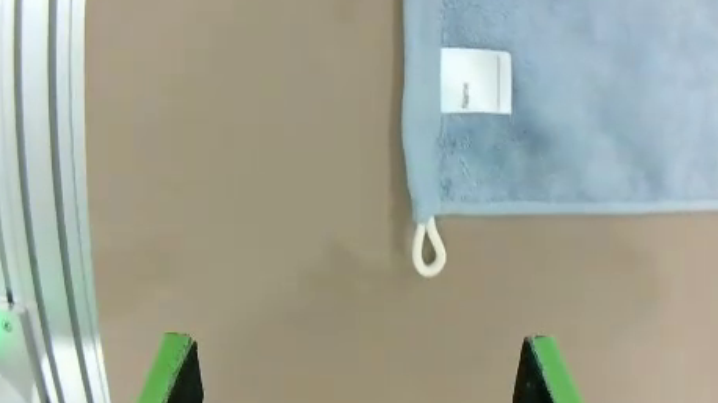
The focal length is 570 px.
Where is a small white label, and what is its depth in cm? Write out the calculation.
Location: (477, 82)
Edge pixels: (476, 49), (476, 112)
Apparent size = 112 − 49 = 63 px
Actual size ≈ 3.1 cm
Depth = focal length × actual size / apparent size = 570 × 3.1 / 63 = 28.0 cm
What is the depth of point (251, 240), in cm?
27.6
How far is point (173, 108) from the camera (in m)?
0.25
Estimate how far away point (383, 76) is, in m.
0.26
